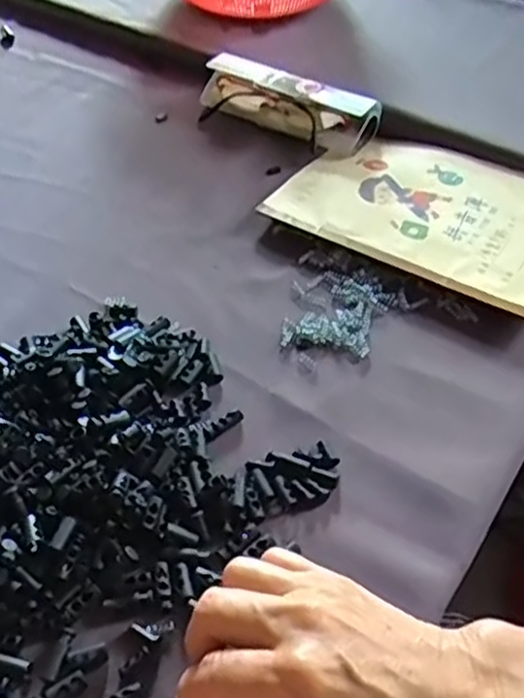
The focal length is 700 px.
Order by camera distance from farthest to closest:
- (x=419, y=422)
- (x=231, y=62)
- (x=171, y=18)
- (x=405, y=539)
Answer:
(x=171, y=18)
(x=231, y=62)
(x=419, y=422)
(x=405, y=539)

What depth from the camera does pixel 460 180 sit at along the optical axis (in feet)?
1.779

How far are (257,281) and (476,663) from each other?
0.288m

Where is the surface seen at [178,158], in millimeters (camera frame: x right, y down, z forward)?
(-71, -160, 594)

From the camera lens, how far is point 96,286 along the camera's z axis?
48.9cm

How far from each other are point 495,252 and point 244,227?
6.96 inches

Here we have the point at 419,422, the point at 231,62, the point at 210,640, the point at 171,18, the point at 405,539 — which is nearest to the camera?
the point at 210,640

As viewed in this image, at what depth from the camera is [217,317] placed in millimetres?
470

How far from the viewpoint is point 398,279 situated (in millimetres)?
482

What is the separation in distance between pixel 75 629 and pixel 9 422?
12.1 cm

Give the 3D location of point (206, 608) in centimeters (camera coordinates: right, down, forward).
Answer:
(-2.4, 11.0, 29.4)

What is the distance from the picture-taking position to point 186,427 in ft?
1.327

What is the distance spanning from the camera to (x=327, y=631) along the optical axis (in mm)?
272

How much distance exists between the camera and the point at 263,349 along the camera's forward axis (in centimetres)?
45.2

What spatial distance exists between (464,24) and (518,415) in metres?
0.474

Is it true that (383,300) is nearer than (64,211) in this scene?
Yes

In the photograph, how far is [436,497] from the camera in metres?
0.381

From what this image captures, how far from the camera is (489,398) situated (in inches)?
16.68

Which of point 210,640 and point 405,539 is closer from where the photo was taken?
point 210,640

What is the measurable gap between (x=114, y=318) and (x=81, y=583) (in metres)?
0.184

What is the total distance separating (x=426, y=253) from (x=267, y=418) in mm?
168

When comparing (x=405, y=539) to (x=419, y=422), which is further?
(x=419, y=422)

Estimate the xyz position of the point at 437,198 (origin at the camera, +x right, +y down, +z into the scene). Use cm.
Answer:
(12.9, -11.1, 53.1)
